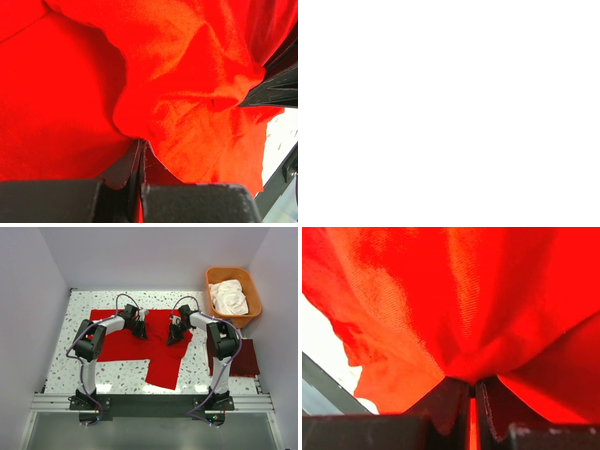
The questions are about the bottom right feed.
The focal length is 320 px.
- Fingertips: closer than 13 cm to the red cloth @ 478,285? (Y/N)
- Y.
